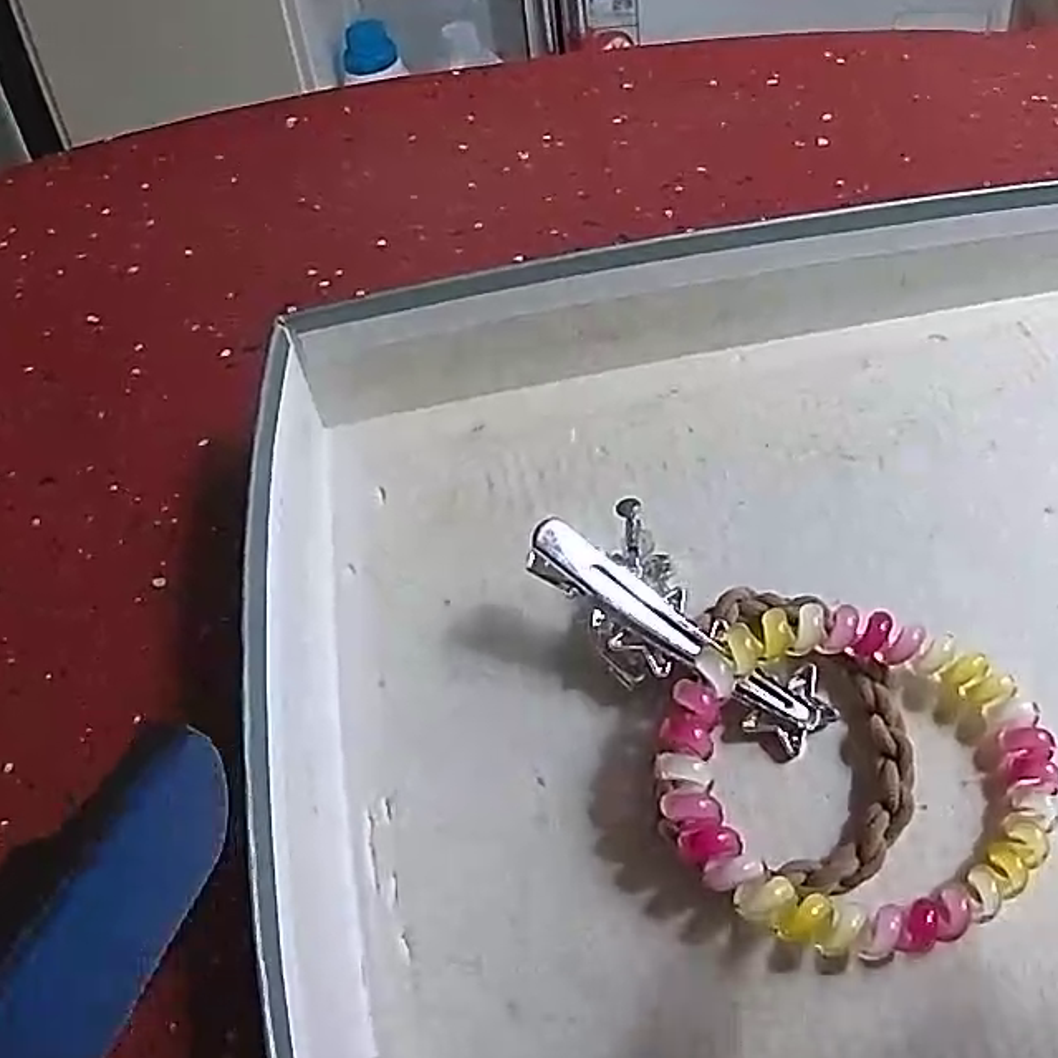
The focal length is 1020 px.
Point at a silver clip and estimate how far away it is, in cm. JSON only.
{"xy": [649, 633], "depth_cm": 18.2}
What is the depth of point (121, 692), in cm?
19.8
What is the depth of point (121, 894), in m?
0.082
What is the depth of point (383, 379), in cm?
23.5
